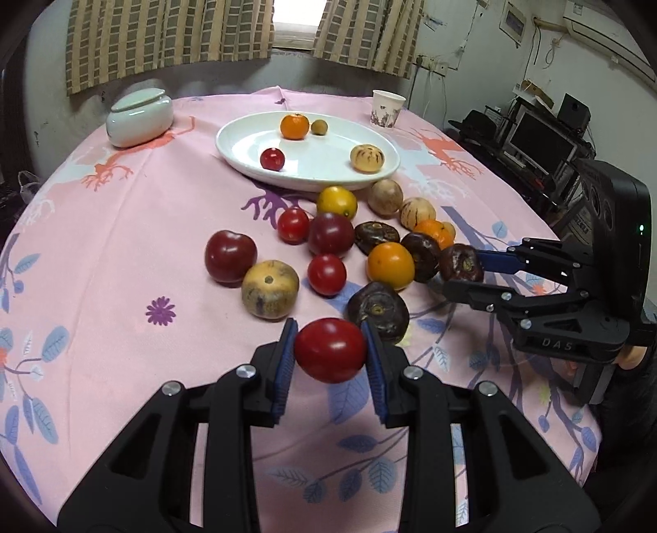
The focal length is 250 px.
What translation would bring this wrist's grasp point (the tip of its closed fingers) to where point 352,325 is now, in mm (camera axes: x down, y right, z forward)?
(-6, 11, -22)

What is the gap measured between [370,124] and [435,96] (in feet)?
3.285

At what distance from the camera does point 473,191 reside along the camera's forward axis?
1.207 ft

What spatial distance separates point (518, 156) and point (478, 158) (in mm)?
514

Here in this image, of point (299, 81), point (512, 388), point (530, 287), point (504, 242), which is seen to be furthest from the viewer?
point (299, 81)

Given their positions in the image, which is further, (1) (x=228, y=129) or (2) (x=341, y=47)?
(2) (x=341, y=47)

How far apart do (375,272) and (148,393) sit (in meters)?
0.186

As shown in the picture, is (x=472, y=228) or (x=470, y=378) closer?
(x=470, y=378)

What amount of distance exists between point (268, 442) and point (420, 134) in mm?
618

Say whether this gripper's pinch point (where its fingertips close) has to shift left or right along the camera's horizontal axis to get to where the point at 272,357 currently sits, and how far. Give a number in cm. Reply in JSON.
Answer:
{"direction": "left", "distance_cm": 2.1}

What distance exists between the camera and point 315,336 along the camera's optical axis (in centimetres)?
10.1

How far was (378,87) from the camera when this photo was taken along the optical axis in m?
1.015

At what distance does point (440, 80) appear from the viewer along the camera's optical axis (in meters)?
1.032

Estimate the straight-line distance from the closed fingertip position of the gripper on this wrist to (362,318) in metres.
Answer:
0.040

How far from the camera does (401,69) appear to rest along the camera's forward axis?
0.844 m

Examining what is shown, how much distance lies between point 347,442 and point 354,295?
10.1 cm

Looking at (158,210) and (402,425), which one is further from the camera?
(158,210)

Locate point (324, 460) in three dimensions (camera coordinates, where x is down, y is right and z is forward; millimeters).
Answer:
(115, -2, 111)

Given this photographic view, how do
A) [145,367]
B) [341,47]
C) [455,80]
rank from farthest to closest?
[455,80]
[341,47]
[145,367]

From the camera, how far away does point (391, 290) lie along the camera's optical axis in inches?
7.10

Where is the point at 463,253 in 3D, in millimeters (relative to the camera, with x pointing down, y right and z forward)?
(-5, 103, 173)

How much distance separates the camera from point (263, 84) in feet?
2.839

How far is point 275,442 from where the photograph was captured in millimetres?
114

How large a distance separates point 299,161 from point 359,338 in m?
0.276

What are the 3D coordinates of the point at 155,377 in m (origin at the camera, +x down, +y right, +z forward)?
(0.076, -0.111, 0.121)

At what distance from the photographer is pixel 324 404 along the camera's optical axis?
0.447 feet

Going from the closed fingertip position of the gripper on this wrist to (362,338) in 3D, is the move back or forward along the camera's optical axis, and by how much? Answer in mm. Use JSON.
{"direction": "back", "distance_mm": 25}
